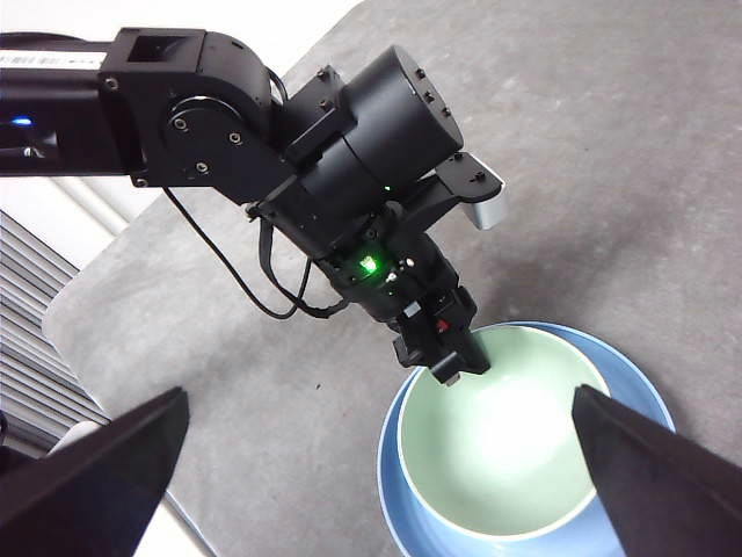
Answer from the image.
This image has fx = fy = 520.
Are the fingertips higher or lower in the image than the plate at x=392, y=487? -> The fingertips are higher in the image.
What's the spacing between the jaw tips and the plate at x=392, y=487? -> The separation between the fingertips and the plate at x=392, y=487 measures 28.0 centimetres.
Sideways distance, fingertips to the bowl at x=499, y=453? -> The side offset from the fingertips to the bowl at x=499, y=453 works out to 8.4 centimetres right.
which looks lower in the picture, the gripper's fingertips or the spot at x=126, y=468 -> The spot at x=126, y=468 is lower in the picture.
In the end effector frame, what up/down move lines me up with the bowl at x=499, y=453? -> On the wrist cam picture, the bowl at x=499, y=453 is away from where the fingers aim, vertically, by 18.0 centimetres down.
